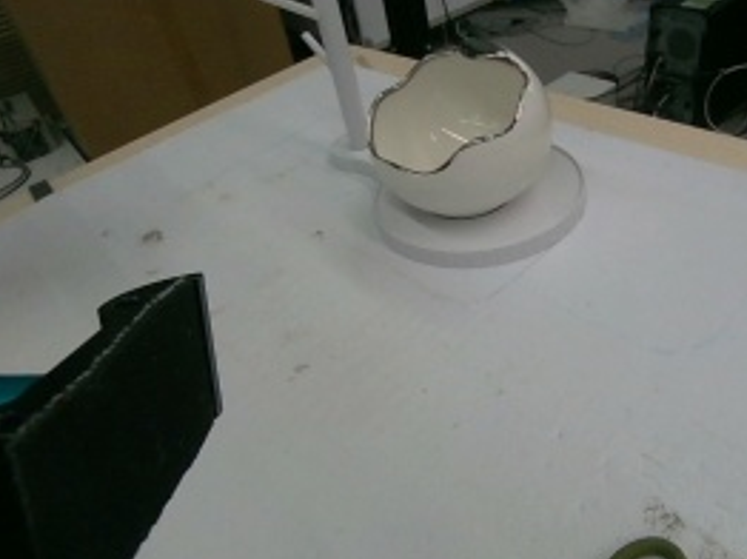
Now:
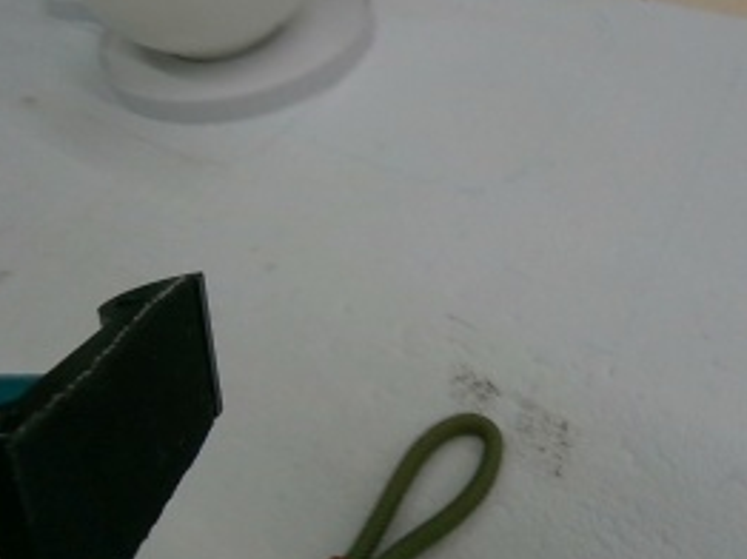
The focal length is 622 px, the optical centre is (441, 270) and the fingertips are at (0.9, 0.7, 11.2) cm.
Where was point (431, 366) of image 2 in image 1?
[628, 493]
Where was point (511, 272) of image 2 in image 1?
[698, 426]
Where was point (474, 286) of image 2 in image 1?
[665, 433]
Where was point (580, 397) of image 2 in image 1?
out of view
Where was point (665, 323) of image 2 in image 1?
out of view
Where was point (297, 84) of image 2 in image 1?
[525, 244]
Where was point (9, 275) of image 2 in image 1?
[307, 368]
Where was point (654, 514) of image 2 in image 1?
out of view
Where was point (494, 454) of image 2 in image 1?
out of view
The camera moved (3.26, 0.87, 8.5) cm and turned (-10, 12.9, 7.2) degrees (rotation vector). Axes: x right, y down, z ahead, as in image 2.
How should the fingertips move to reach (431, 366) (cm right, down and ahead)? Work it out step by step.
In image 1: (628, 493)
Lens distortion: small
Corrected for the turn = (628, 493) rotated by (10, -12.9, -7.2) degrees = (496, 355)
Shift in x = 496 - 431 = 65 px
Pixels from centre = 496 - 441 = 55 px
Depth = (focal length * move right - pixels from centre * move ahead) / shift = (622 * 3.26 - 55 * 8.5) / 65 = (2027.72 - 467.5) / 65 = 1560.22 / 65 = 24.0 cm
Right of the camera = (x - centre x) * depth / focal length = (431 - 441) * 24.0 / 622 = -0.4 cm
Down from the camera = (y - centre y) * depth / focal length = (366 - 270) * 24.0 / 622 = 3.7 cm
Offset = (right, down, depth) - fingertips = (-0.4, 3.7, 24.0) - (0.9, 0.7, 11.2) = (-1.3, 3.0, 12.8) cm
Between the fingers? no
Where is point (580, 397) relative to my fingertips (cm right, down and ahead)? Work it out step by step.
In image 1: out of view, so can't triangulate
Depth ~ 22.0 cm
Right of the camera = (x - centre x) * depth / focal length = (580 - 441) * 22.0 / 622 = 4.9 cm
Down from the camera = (y - centre y) * depth / focal length = (397 - 270) * 22.0 / 622 = 4.5 cm
Offset = (right, down, depth) - fingertips = (4.9, 4.5, 22.0) - (0.9, 0.7, 11.2) = (4.0, 3.8, 10.8) cm
Between the fingers? no
